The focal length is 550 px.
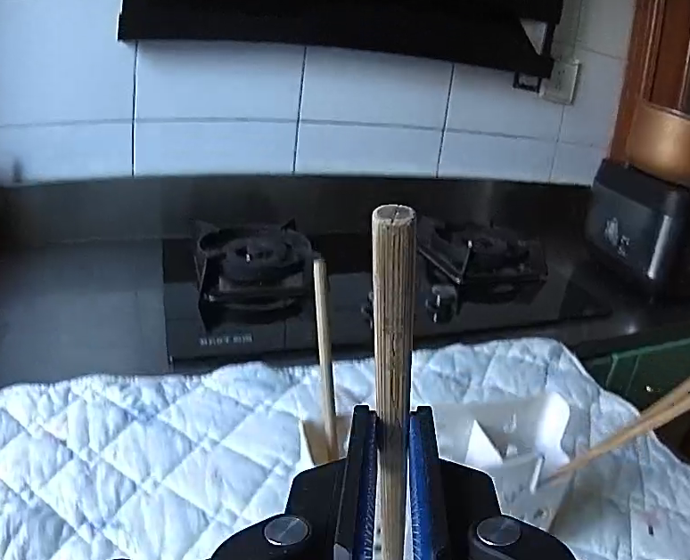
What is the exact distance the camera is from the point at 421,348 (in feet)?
2.554

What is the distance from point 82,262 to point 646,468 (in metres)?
0.926

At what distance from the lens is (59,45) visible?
0.862 m

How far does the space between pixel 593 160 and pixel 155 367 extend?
121.1 centimetres

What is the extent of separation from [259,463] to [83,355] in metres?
0.317

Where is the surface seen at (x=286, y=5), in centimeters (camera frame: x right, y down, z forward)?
(-11.5, -49.8, 91.2)

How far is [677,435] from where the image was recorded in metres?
1.078

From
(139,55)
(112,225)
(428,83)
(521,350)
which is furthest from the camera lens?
(428,83)

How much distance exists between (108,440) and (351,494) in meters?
0.489

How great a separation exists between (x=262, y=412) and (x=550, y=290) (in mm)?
634

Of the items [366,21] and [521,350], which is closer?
[521,350]

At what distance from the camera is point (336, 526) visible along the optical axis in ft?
0.257

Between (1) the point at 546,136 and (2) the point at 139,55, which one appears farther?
(1) the point at 546,136

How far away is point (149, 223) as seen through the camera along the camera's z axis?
3.409ft

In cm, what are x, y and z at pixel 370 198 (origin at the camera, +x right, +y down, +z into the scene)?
(5.3, -17.4, 116.9)

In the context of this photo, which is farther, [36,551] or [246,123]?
[246,123]

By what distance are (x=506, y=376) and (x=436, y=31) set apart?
2.335 ft

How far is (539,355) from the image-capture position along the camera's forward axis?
2.330ft

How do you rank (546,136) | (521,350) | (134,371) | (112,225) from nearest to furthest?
(134,371) → (521,350) → (112,225) → (546,136)

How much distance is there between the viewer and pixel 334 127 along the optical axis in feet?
3.630

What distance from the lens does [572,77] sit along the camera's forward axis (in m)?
1.215

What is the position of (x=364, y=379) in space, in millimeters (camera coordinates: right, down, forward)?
(22, 115, 631)

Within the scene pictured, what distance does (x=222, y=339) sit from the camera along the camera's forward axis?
2.395 feet
